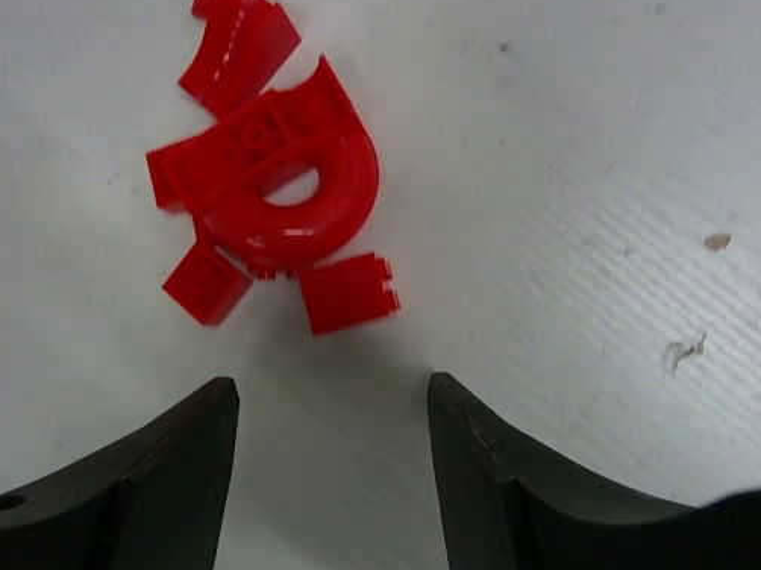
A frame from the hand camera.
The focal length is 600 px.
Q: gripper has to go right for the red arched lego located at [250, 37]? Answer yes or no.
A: No.
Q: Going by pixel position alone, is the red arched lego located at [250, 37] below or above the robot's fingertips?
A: Above.
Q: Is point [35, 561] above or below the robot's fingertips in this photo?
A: Below.
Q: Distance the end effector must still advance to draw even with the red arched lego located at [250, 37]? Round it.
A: 7 cm.
